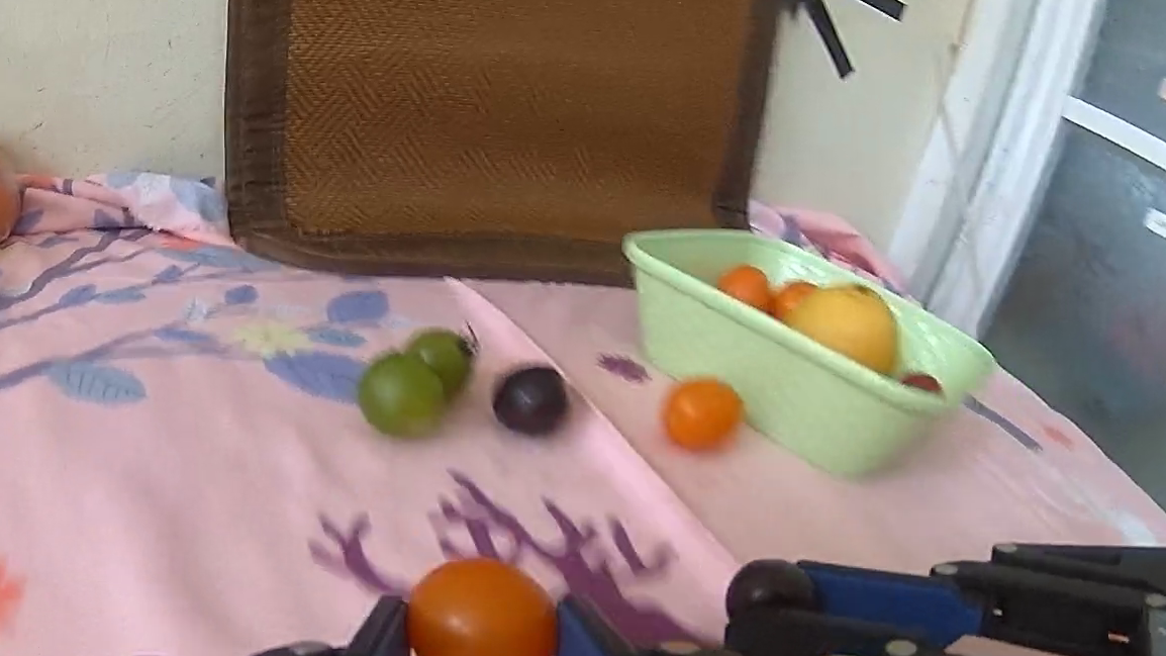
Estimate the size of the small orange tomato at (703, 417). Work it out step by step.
Real size ≈ 2.8 cm
Endpoints: (703, 378), (703, 449)
Apparent size = 449 - 378 = 71 px
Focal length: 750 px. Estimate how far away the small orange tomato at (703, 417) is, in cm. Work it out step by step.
Distance = focal length * real size / apparent size = 750 * 2.8 / 71 = 29.6 cm
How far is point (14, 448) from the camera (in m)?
0.208
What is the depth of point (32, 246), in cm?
35.6
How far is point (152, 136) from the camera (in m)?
0.403
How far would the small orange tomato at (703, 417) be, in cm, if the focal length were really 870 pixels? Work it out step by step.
Distance = focal length * real size / apparent size = 870 * 2.8 / 71 = 34.3 cm
